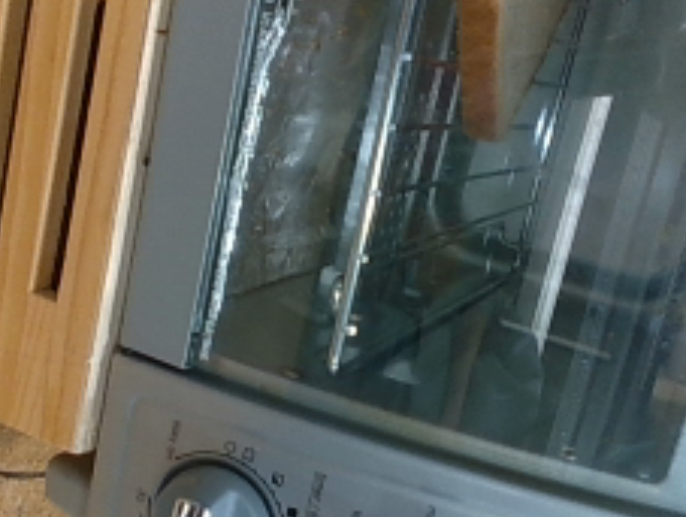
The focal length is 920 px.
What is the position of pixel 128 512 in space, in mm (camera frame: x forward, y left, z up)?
(278, 64, -76)

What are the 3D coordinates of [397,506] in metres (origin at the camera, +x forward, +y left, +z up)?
(0.251, -0.015, -0.067)

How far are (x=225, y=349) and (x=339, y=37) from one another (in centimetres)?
9.5

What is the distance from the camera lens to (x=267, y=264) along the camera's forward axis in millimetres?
270

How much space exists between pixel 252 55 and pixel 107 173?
0.052m

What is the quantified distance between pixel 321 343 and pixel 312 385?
0.013 m

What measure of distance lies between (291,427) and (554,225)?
0.305ft

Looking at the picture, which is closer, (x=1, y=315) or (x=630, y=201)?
(x=630, y=201)

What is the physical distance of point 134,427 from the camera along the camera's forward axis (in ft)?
0.899

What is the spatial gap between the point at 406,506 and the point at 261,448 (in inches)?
1.72

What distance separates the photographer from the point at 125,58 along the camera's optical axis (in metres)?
0.254

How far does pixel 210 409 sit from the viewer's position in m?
0.265

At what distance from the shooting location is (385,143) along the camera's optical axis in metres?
0.260

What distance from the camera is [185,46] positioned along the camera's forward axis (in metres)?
0.256

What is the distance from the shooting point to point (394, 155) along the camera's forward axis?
0.261 meters

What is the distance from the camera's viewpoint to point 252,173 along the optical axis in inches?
10.43

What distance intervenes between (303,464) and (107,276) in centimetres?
7.8

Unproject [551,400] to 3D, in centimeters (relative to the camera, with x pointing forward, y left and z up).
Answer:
(25.3, -5.7, -3.9)

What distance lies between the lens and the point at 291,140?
26.3 cm
